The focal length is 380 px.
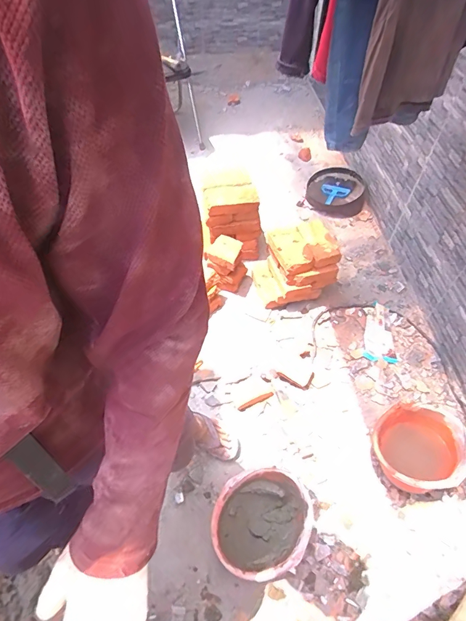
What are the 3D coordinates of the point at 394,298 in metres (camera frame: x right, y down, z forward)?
(0.633, -0.047, 1.476)

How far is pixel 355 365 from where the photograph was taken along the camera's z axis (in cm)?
132.9

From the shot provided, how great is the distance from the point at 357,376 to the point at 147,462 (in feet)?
3.501

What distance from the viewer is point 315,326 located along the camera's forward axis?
4.694 feet

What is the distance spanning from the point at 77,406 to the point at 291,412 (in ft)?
3.086

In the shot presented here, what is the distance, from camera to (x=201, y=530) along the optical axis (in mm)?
1045

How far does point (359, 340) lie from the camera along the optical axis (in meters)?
1.383

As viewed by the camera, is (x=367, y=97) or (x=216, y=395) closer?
(x=367, y=97)

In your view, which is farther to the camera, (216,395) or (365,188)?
(365,188)

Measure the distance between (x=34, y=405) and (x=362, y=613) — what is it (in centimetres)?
105.7

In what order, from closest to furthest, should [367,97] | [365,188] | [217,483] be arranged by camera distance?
[367,97] → [217,483] → [365,188]

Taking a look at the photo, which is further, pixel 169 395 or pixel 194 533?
pixel 194 533

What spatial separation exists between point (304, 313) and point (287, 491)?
0.671 metres

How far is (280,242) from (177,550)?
3.305 feet

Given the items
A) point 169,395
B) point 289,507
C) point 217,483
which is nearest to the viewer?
point 169,395

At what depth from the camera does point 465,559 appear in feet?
3.166

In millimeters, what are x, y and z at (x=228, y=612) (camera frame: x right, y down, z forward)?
(-11, 752, 938)

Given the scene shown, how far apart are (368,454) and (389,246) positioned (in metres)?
0.923

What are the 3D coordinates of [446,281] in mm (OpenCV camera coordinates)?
(732, -100, 1293)

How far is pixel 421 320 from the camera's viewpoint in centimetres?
142.7

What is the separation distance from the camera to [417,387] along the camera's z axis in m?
1.265

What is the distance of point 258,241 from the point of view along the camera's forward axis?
1643mm

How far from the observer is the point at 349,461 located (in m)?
1.128
